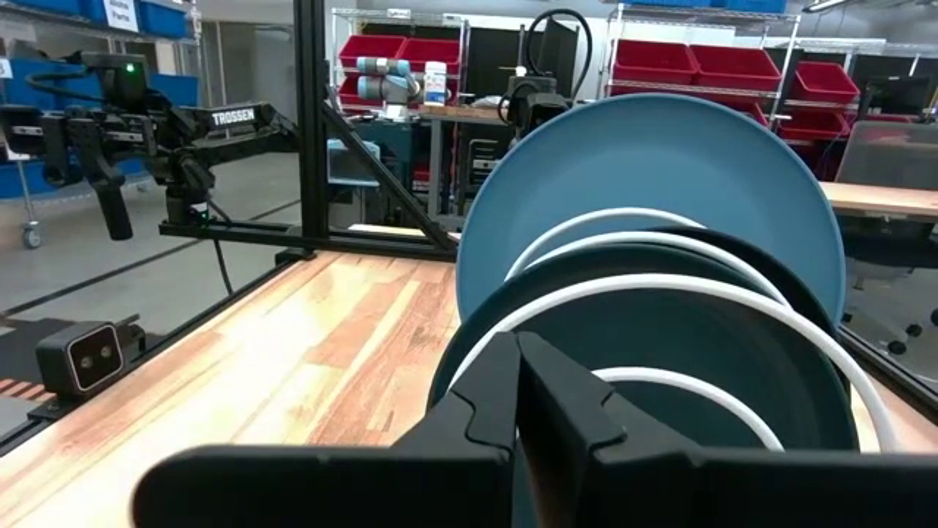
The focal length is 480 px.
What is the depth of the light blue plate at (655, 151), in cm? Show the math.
Actual size ≈ 24.6 cm
Edge pixels: (472, 207), (830, 208)
Apparent size = √((830 − 472)² + (208 − 207)²) = 358 px
Distance = focal length × actual size ÷ apparent size = 480 × 24.6 ÷ 358 = 33.0 cm
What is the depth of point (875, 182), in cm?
269.2
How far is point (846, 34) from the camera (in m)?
3.895
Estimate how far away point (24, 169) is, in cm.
315.8
